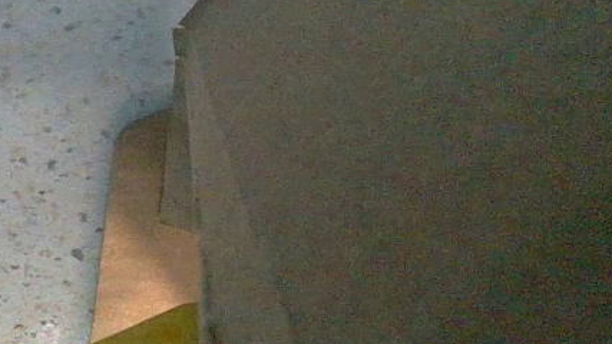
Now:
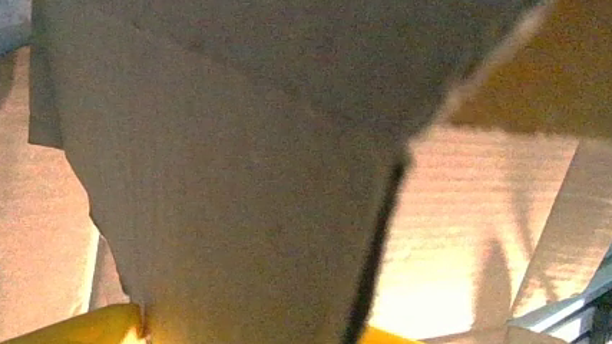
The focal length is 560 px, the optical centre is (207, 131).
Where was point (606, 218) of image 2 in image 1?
out of view
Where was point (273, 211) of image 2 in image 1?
moved
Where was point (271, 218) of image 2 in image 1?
moved
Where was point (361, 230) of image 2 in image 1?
on the gripper
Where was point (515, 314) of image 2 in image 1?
out of view
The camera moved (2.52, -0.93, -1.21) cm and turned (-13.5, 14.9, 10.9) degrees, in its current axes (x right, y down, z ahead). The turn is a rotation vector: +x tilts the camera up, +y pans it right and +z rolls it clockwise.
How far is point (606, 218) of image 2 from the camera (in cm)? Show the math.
In image 1: out of view, so can't triangulate
Estimated depth ~ 35.1 cm
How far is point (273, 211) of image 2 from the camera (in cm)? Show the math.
In image 1: it moved, so can't triangulate
Estimated depth ~ 5.6 cm
